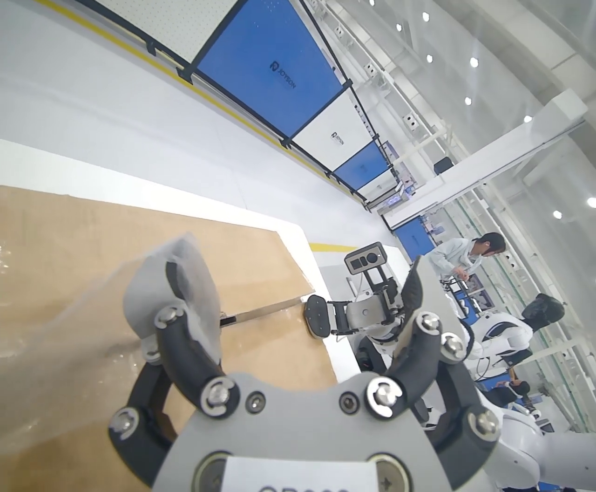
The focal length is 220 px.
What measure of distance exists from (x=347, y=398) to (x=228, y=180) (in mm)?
1791

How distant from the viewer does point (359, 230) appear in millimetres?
3943

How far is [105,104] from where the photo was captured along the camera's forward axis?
1.100m

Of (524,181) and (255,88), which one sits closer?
(255,88)

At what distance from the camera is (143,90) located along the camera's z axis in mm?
1368

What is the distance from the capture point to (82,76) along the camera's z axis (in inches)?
41.20

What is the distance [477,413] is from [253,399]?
0.068m

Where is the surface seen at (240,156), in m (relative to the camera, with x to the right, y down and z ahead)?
(-0.566, -0.800, 1.972)

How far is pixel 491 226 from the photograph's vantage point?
5.510m

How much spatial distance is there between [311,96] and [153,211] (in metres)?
2.849

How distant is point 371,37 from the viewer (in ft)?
16.955

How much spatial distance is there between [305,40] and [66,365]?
2.654 metres

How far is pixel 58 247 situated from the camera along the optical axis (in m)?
0.122

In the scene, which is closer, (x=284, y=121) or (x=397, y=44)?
(x=284, y=121)

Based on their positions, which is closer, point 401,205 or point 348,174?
point 348,174

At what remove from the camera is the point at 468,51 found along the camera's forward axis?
424.2cm

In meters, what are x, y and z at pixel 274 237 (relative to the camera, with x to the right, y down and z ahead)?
(-0.044, -0.012, 0.336)
